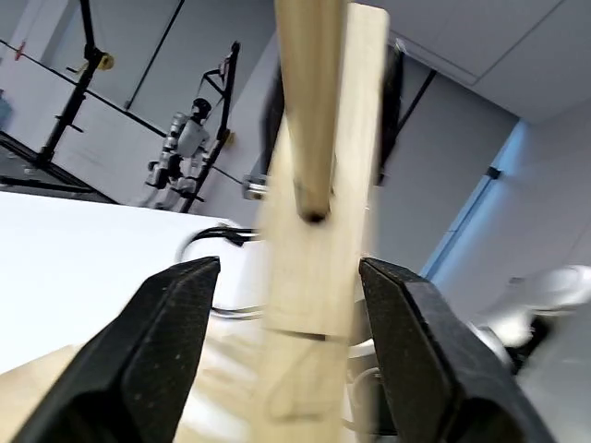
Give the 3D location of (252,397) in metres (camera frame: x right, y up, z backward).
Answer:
(-0.015, -0.056, -0.101)

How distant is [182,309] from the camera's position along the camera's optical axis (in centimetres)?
7.2

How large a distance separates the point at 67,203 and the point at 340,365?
68.9 centimetres

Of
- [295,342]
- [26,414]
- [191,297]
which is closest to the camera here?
[191,297]

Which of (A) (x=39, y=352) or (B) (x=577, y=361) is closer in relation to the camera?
(B) (x=577, y=361)

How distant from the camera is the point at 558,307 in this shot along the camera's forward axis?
236 mm

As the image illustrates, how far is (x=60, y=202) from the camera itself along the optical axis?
561 mm

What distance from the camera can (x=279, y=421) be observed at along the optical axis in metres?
0.101

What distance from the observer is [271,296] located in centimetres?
10.3

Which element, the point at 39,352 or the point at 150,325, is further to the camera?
the point at 39,352

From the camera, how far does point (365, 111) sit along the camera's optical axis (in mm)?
122

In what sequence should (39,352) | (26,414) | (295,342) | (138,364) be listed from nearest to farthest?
(138,364) → (295,342) → (26,414) → (39,352)

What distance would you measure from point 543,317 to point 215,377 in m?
0.329

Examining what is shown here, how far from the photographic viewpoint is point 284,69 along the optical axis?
0.217 feet

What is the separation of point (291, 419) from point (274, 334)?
31 millimetres

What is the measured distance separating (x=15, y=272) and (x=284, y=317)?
39.5 cm

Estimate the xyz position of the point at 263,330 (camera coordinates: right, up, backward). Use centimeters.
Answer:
(-1.2, -3.2, -10.2)

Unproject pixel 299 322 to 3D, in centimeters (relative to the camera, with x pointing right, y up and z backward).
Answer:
(0.2, -2.9, -10.1)

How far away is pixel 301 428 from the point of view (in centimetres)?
10.3

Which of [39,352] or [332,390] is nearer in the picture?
[332,390]

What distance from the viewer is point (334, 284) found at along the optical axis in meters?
0.103

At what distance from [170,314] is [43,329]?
0.319 meters

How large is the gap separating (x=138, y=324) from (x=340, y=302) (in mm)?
65
